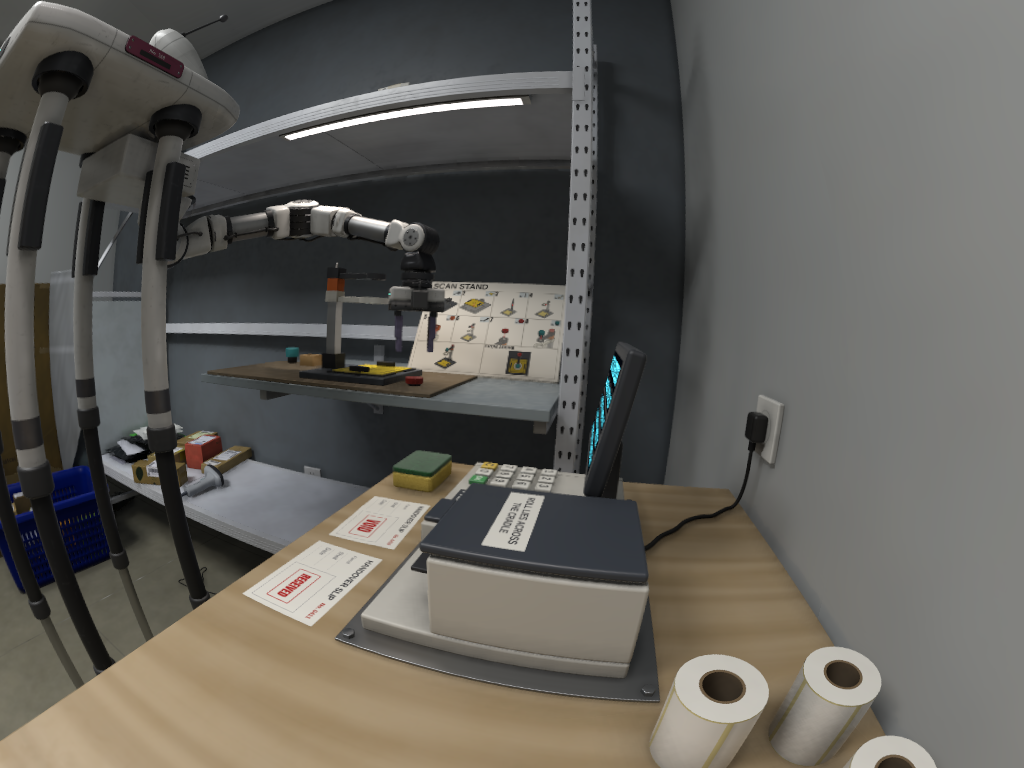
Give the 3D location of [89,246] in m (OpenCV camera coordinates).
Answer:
(-0.868, -0.282, 0.539)

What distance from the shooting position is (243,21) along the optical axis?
4.358 ft

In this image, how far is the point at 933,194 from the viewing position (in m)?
0.186

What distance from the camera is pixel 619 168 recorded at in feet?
4.071

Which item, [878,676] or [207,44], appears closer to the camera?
[878,676]

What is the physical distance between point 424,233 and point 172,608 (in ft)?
5.045

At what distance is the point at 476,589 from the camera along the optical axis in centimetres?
26.5

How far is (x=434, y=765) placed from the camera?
17.8 cm

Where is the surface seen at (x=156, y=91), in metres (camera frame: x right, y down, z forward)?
(-0.566, -0.466, 0.396)

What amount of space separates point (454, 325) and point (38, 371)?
2015mm

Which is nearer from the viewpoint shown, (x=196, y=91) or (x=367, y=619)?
(x=367, y=619)

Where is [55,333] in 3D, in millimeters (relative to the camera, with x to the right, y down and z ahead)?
(-2094, -232, 1147)

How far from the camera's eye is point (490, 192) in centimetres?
133.7

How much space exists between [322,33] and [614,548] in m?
2.267

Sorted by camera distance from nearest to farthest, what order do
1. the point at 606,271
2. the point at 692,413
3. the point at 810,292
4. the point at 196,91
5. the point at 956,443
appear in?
the point at 956,443, the point at 810,292, the point at 196,91, the point at 692,413, the point at 606,271

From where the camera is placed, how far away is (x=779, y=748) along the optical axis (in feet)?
0.534

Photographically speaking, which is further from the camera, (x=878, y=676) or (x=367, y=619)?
(x=367, y=619)

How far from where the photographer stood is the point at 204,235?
714mm

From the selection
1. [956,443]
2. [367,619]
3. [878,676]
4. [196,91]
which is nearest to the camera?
[878,676]

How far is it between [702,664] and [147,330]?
831mm

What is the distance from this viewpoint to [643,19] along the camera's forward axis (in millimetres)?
1127

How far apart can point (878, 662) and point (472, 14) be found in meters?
2.032

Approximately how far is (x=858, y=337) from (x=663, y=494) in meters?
0.394
